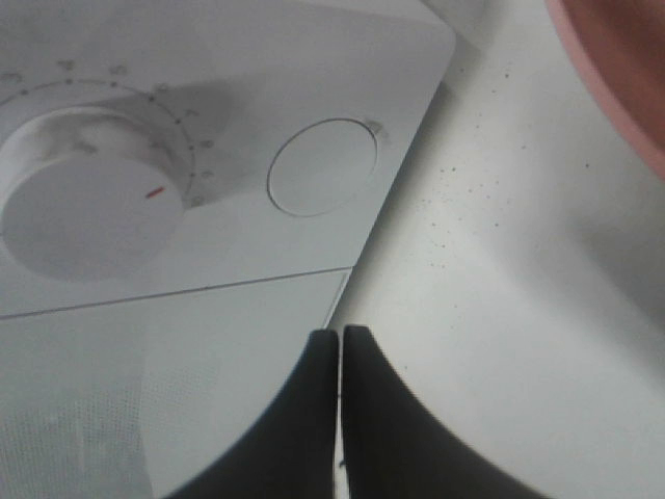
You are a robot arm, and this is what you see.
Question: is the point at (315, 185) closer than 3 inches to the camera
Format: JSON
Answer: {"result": false}

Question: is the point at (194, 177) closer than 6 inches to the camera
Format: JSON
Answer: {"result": true}

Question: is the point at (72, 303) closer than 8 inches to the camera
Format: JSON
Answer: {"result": true}

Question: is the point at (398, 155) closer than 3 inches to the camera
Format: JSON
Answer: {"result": false}

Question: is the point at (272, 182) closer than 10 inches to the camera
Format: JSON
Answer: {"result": true}

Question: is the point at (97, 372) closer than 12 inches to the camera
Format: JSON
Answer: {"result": true}

